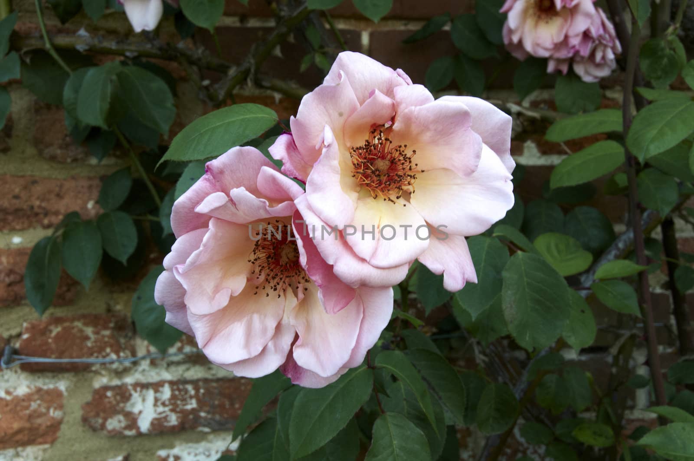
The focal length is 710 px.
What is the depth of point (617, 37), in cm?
73.4
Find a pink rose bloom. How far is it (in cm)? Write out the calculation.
Pixel: (397, 173)
Edge pixels: (301, 106), (482, 231)
Span in the image = √((482 − 301)² + (231 − 106)²) = 220 px
True span ≈ 11.8 cm
Distance = focal length × true span / span in the image = 710 × 11.8 / 220 = 38.1 cm
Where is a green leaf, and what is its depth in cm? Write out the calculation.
Pixel: (220, 132)
Edge pixels: (159, 161), (273, 111)
Span in the image = √((273 − 159)² + (161 − 111)²) = 124 px
True span ≈ 7.1 cm
Distance = focal length × true span / span in the image = 710 × 7.1 / 124 = 40.7 cm
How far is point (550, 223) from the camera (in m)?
0.780
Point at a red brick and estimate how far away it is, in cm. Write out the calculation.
Pixel: (165, 407)
Edge pixels: (82, 413), (247, 396)
Span in the image = √((247 − 82)² + (413 − 396)²) = 166 px
True span ≈ 18.5 cm
Distance = focal length × true span / span in the image = 710 × 18.5 / 166 = 79.1 cm
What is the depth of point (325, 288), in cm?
36.2
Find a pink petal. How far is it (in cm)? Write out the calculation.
Pixel: (344, 253)
Edge pixels: (296, 202), (391, 285)
Span in the image = √((391 − 296)² + (285 − 202)²) = 126 px
True span ≈ 6.2 cm
Distance = focal length × true span / span in the image = 710 × 6.2 / 126 = 34.9 cm
